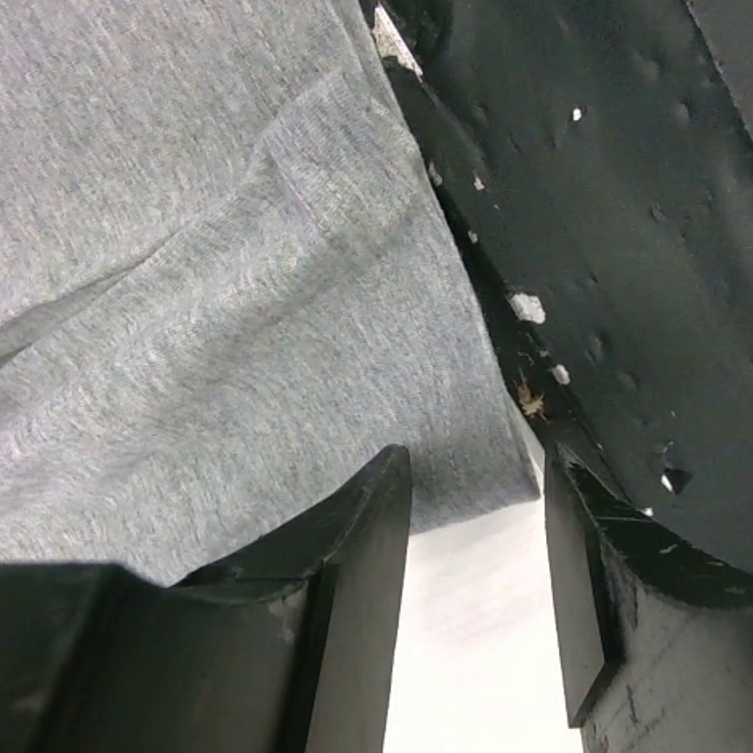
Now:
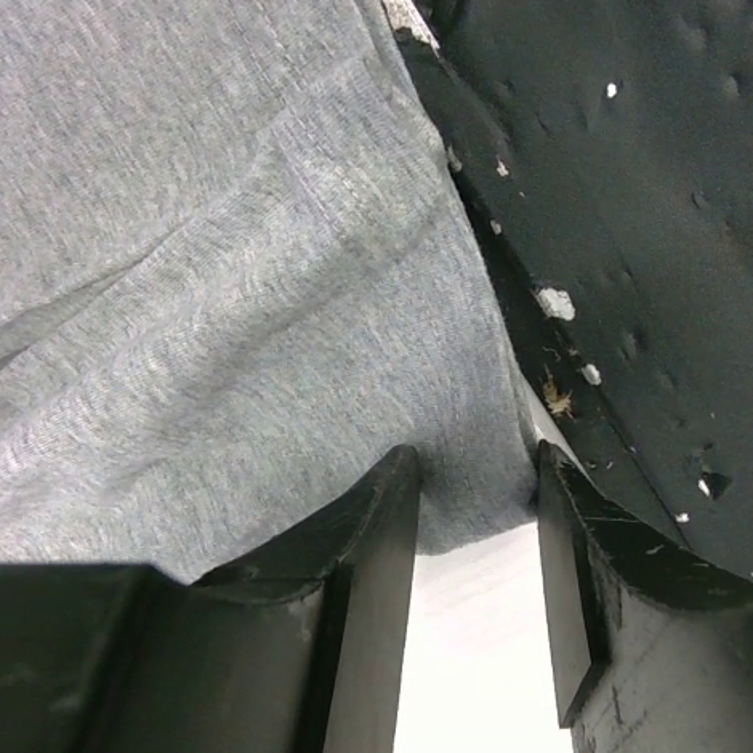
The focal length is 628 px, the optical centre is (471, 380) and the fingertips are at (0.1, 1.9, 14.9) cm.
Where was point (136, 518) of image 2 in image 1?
[132, 508]
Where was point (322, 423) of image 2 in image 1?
[312, 414]
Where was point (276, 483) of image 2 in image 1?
[266, 476]
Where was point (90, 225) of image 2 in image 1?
[97, 228]
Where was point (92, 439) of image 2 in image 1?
[93, 427]
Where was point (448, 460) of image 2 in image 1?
[433, 444]
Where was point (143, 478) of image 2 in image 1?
[140, 469]
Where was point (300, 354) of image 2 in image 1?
[290, 347]
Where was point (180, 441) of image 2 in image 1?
[176, 431]
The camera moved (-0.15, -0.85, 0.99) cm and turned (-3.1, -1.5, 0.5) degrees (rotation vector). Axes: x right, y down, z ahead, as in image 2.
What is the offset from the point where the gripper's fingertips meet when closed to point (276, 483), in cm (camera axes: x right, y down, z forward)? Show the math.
Match in image 1: (266, 476)
Lens distortion: small
Corrected for the turn = (266, 476) rotated by (3.1, 1.5, -0.5) degrees = (286, 443)
Shift in y = 443 − 483 = -40 px
Pixels from centre = 443 − 380 = 63 px
Depth = (focal length × move down − pixels from centre × move ahead) / shift = (628 × (-0.85) − 63 × 0.99) / (-40) = (-533.8 − 62.37) / (-40) = -596.17 / (-40) = 14.9 cm
Right of the camera = (x − centre x) × depth / focal length = (276 − 471) × 14.9 / 628 = -4.6 cm
Down from the camera = (y − centre y) × depth / focal length = (483 − 380) × 14.9 / 628 = 2.4 cm
From the fingertips = (right, down, depth) − fingertips = (-4.6, 2.4, 14.9) − (0.1, 1.9, 14.9) = (-4.7, 0.5, 0.0) cm
If I closed now, would that point be between the fingertips? maybe
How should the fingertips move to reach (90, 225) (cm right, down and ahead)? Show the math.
Match in image 1: (97, 228)
Lens distortion: small
Corrected for the turn = (97, 228) rotated by (3.1, 1.5, -0.5) degrees = (112, 197)
Shift in y = 197 − 225 = -28 px
Pixels from centre = 197 − 380 = -183 px
Depth = (focal length × move down − pixels from centre × move ahead) / shift = (628 × (-0.85) − (-183) × 0.99) / (-28) = (-533.8 − (-181.17)) / (-28) = -352.63 / (-28) = 12.6 cm
Right of the camera = (x − centre x) × depth / focal length = (90 − 471) × 12.6 / 628 = -7.6 cm
Down from the camera = (y − centre y) × depth / focal length = (225 − 380) × 12.6 / 628 = -3.1 cm
From the fingertips = (right, down, depth) − fingertips = (-7.6, -3.1, 12.6) − (0.1, 1.9, 14.9) = (-7.7, -5.0, -2.3) cm
If I closed now, would that point be between the fingertips? no
